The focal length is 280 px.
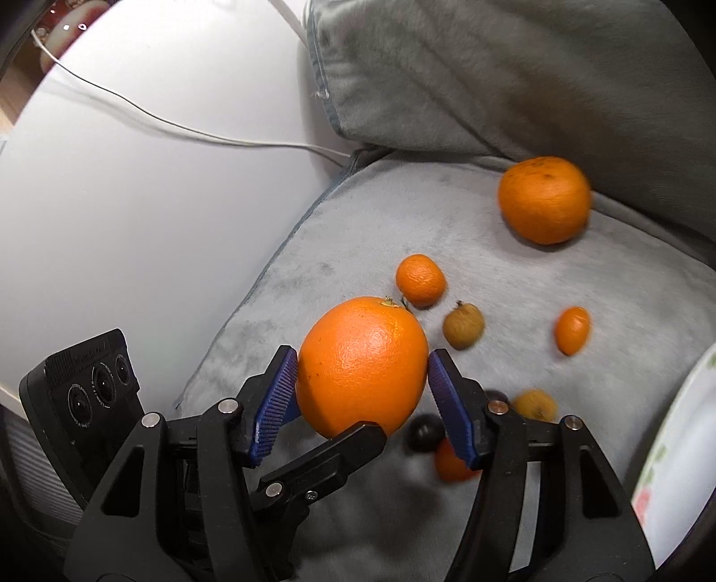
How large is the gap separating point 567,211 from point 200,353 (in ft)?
1.34

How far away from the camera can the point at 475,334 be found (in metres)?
0.16

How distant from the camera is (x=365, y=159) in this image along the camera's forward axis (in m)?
0.32

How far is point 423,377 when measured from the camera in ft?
0.38

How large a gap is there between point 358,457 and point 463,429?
0.05 metres

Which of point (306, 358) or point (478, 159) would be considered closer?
point (306, 358)

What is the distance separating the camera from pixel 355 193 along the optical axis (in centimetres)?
31.0

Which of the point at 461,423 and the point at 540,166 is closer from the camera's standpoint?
the point at 461,423

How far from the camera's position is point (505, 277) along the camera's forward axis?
18.0 centimetres

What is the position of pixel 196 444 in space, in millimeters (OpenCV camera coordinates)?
(-48, 48, 61)

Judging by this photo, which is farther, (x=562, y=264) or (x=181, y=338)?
(x=181, y=338)

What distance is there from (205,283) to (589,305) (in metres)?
0.37

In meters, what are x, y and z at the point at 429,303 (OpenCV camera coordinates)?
(0.050, 0.015, 0.192)

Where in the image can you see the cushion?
(492, 278)

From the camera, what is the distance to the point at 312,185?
1.102ft

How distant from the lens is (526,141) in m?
0.18

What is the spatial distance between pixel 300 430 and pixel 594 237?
0.28m

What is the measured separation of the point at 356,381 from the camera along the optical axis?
105 millimetres
